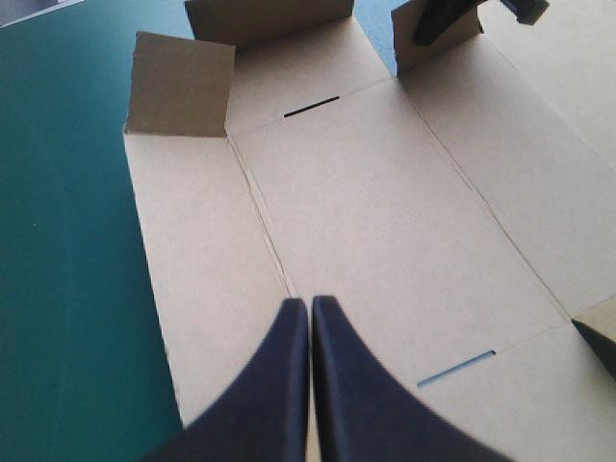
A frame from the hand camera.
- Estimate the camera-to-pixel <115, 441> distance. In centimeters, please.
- approx. 31.7cm
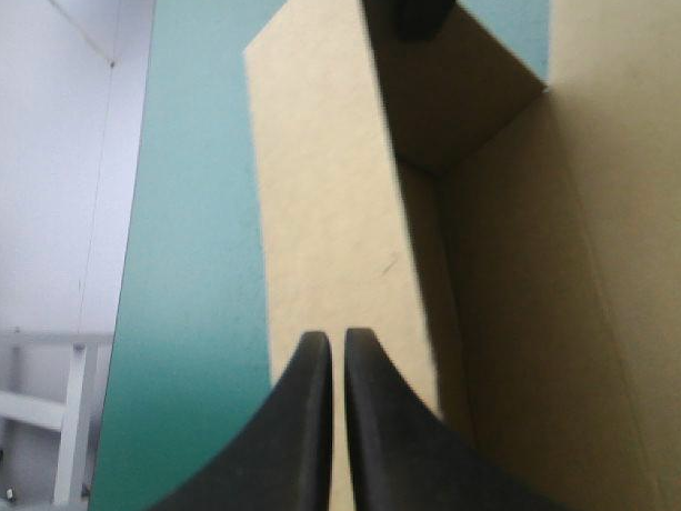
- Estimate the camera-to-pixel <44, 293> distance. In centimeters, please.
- approx. 213.9cm
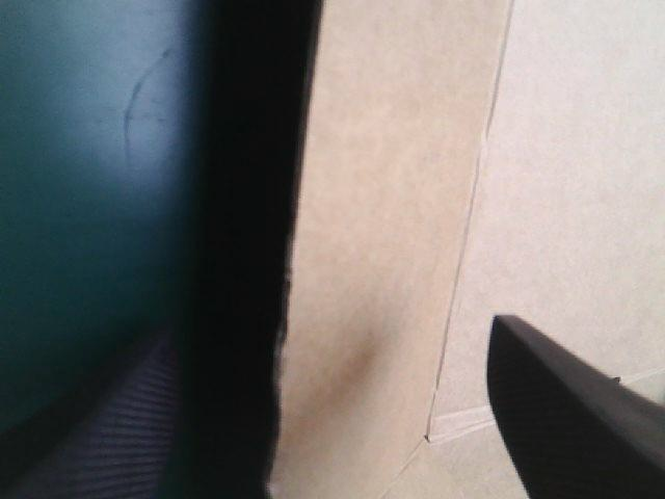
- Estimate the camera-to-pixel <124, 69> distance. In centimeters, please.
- approx. 11.5cm
